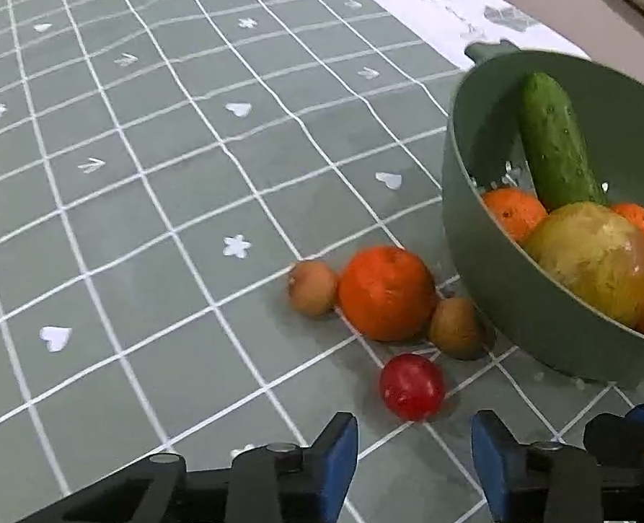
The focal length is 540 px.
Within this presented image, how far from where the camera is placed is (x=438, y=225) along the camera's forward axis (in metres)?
0.291

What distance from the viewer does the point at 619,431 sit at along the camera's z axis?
16.9cm

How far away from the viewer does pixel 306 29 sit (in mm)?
391

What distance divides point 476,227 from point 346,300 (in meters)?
0.064

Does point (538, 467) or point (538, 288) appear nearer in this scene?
point (538, 467)

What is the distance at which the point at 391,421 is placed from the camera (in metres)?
0.224

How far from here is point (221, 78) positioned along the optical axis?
34.4 centimetres

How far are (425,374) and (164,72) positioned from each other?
26.5 centimetres

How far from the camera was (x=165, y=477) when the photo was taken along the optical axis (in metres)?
0.090

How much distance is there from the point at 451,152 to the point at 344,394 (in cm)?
11.2

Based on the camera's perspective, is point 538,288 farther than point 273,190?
No

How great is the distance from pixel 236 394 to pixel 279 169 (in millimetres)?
132

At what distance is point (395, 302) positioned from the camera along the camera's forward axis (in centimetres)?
22.3

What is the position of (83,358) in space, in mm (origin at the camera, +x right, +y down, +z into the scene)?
(-110, 41, 225)

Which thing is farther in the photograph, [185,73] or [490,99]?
[185,73]

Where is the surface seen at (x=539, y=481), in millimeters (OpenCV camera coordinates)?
(42, 44, 95)

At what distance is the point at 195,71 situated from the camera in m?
0.345
